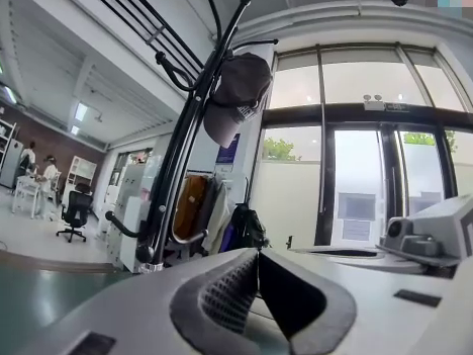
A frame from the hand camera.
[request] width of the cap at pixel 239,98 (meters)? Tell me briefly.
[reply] Measured across, the cap at pixel 239,98 comes to 0.120 m.
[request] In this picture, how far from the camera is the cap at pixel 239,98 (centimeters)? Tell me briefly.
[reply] The depth of the cap at pixel 239,98 is 33.6 cm.
